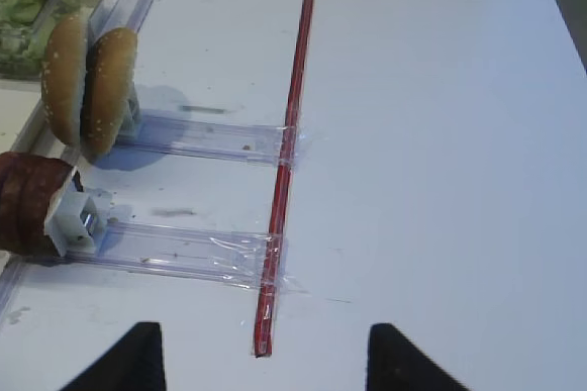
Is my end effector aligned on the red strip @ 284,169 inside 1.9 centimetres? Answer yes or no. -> No.
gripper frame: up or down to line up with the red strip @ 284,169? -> Down.
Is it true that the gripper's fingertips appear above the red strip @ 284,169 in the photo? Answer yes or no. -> No.
